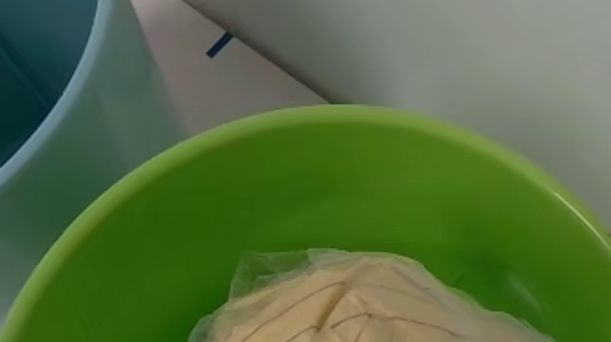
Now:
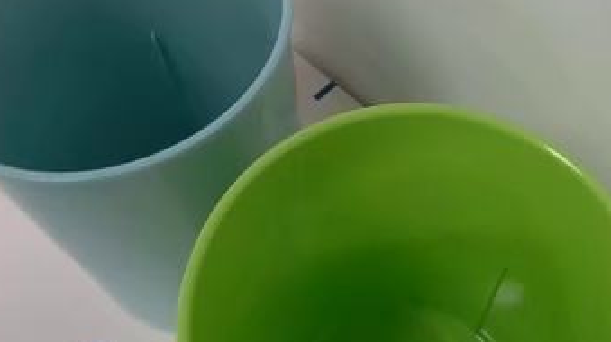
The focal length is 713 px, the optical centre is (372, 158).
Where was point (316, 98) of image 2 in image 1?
[209, 54]
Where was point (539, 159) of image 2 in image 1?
[491, 169]
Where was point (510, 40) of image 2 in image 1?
out of view
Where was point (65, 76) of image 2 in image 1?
out of view
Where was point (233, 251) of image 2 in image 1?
out of view
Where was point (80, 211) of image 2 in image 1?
out of view
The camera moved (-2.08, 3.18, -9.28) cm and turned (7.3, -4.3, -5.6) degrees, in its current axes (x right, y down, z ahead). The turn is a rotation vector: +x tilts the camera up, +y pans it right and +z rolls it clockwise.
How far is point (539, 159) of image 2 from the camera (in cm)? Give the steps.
In image 1: (491, 169)
Lens distortion: small
Without the rotation = (491, 169) rotated by (-7.3, 4.3, 5.6) degrees = (542, 276)
Shift in y = 276 - 159 = 117 px
Pixels from centre = 276 - 158 = 118 px
Depth = (focal length × move down - pixels from centre × move ahead) / shift = (713 × 3.18 - 118 × (-9.28)) / 117 = (2267.34 - (-1095.04)) / 117 = 3362.38 / 117 = 28.7 cm
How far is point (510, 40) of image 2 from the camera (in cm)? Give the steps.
In image 1: out of view, so can't triangulate
Depth ≈ 39.1 cm
